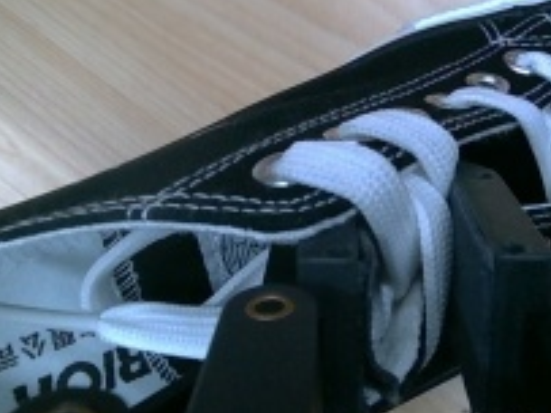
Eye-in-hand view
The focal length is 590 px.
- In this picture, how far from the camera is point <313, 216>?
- That's 0.089 m.
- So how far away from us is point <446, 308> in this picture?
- Approximately 0.093 m.
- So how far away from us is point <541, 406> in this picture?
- Roughly 0.072 m from the viewpoint.
